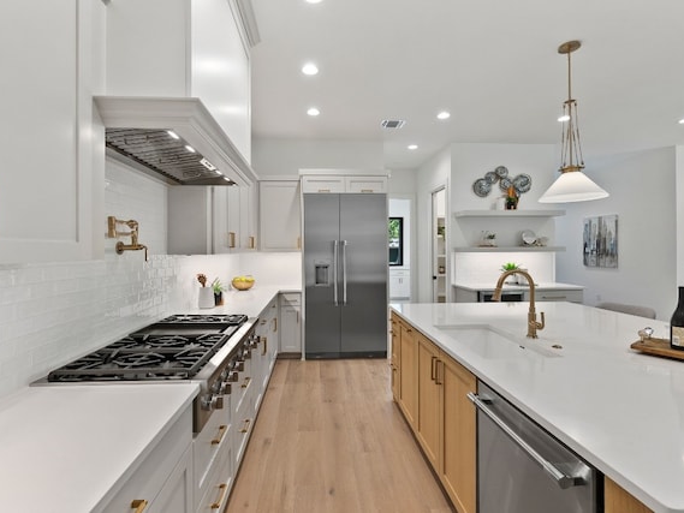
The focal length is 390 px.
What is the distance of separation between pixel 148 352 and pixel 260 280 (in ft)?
11.9

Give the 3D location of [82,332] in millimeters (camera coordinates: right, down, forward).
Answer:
(-1140, 332, 1675)

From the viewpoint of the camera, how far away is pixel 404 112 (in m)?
4.33

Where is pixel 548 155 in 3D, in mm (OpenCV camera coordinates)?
(3010, -1472, 5687)

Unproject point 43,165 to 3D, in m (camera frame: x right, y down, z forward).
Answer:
(-0.76, -0.23, 0.97)

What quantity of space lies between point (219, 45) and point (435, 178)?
473 centimetres

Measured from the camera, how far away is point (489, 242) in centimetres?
551

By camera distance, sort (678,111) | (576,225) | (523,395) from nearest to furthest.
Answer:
1. (523,395)
2. (678,111)
3. (576,225)

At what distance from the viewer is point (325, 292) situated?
15.5ft

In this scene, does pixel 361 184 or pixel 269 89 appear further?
pixel 361 184

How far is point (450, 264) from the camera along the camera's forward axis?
18.5 feet

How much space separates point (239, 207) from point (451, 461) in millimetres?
2985

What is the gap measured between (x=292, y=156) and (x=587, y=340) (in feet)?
13.9

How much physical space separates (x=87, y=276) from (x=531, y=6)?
2994 mm

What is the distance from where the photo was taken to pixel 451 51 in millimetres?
3027

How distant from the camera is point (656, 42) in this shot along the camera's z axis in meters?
2.94

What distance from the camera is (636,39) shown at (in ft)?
9.43

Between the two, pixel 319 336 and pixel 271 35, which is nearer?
pixel 271 35

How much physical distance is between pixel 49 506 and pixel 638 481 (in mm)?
1139

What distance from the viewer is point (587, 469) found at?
95 cm

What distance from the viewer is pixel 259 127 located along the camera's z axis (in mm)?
4771

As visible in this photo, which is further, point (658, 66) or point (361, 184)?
point (361, 184)

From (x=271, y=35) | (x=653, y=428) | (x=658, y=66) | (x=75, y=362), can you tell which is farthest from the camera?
(x=658, y=66)
